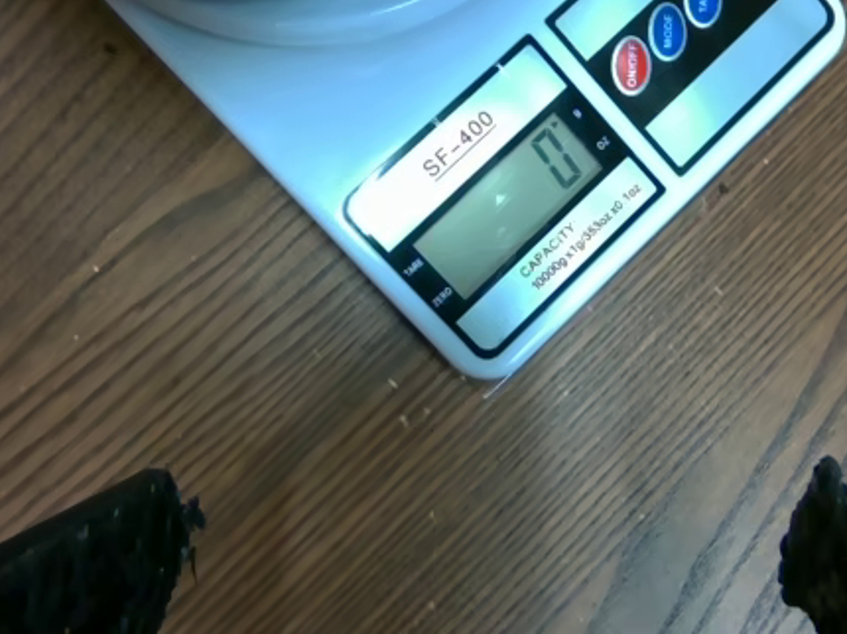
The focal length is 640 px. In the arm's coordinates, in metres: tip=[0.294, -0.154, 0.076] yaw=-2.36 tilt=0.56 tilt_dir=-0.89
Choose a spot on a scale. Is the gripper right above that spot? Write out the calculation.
Scale: pixel (517, 201)
Spot straight below the gripper: (477, 431)
Offset right in the picture ≈ 0.008 m
Offset up in the picture ≈ 0.061 m
Picture right, in the arm's axes = (cos(yaw), sin(yaw)) = (cos(-2.36), sin(-2.36)) = (-0.710, -0.704)
Picture up, in the arm's axes = (-sin(yaw), cos(yaw)) = (0.704, -0.710)
Move = offset right × picture right + offset up × picture up = 0.008 × (-0.710, -0.704) + 0.061 × (0.704, -0.710) = (0.037, -0.049) m
Target = tip + move = (0.294, -0.154) + (0.037, -0.049) = (0.331, -0.203) m
Distance to move = √(0.037² + (-0.049)²) = 0.061 m
Lined up (within 0.02 m)? 0.061 ≥ 0.02, so no
